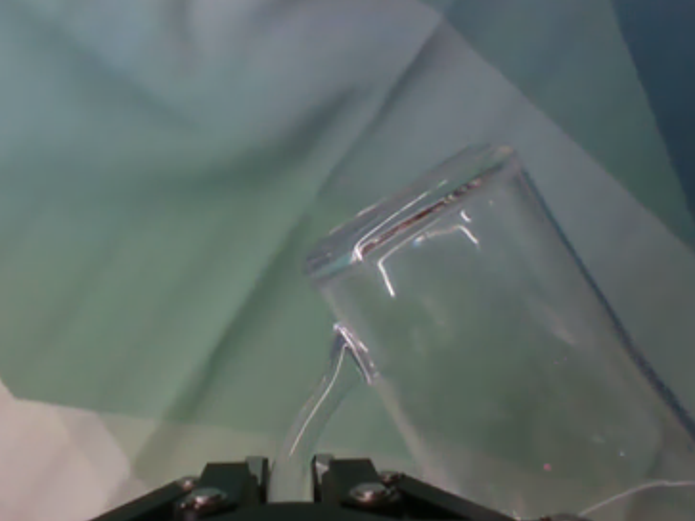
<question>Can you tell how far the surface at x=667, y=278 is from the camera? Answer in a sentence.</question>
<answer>The surface at x=667, y=278 has a depth from the camera of 43.1 centimeters.</answer>
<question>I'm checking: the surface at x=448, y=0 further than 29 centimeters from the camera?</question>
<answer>Yes</answer>
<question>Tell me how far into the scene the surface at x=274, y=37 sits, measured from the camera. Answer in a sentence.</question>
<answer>The distance from the camera to the surface at x=274, y=37 is 40.9 centimeters.</answer>
